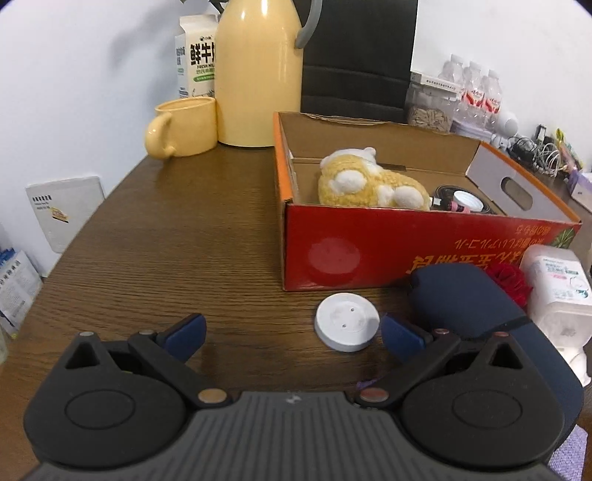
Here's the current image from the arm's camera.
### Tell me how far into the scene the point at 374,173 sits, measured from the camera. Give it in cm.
~22.3cm

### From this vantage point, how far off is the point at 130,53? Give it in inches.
~18.3in

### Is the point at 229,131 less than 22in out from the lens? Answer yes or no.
yes

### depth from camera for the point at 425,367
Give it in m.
~0.070m

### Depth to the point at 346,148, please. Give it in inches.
~13.8in

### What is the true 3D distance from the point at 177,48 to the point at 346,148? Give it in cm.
~36.1cm

